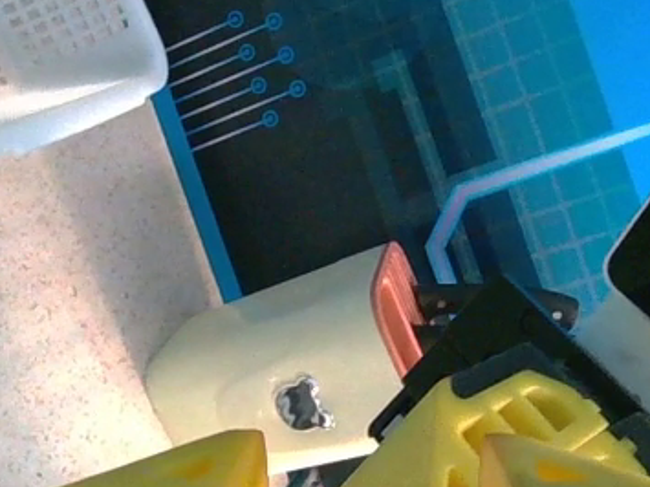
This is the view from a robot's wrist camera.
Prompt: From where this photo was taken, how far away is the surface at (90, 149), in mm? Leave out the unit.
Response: 595

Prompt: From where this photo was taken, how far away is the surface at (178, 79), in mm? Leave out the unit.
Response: 768

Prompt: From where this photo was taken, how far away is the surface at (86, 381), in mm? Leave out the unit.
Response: 510

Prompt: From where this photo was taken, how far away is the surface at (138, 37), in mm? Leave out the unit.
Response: 517

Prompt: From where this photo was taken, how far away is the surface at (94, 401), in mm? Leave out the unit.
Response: 509

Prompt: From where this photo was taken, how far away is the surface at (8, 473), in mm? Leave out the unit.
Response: 426

